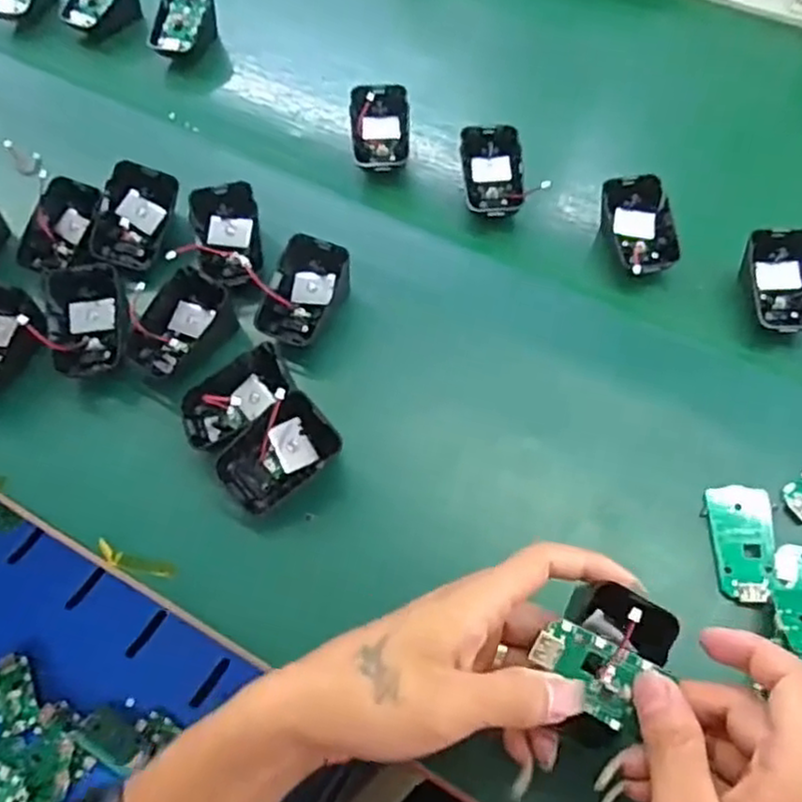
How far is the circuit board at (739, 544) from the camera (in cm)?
38.0
